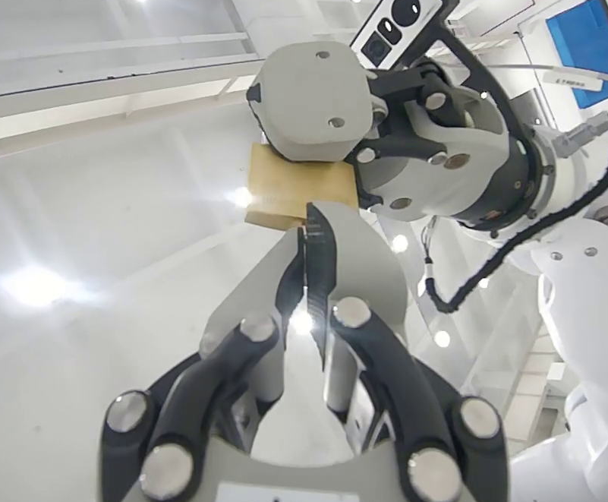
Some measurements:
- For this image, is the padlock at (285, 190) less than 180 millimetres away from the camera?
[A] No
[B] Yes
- B
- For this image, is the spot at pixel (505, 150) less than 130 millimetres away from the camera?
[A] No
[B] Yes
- A
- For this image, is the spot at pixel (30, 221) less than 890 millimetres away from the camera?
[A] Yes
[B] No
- B
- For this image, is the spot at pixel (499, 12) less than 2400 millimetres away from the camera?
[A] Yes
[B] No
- B
